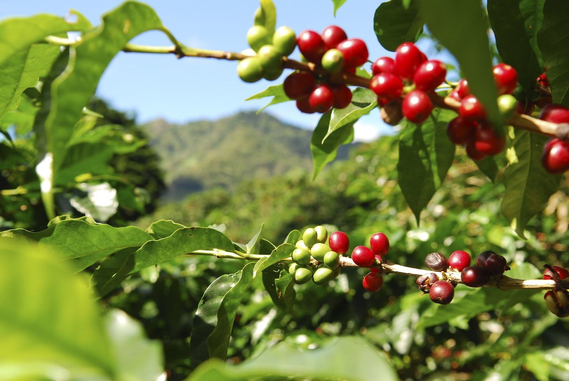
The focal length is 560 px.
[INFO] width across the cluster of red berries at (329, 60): 3.5 centimetres.
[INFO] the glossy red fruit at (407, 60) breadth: 1.4 centimetres.
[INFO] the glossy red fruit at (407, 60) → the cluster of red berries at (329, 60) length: 3.0 centimetres.
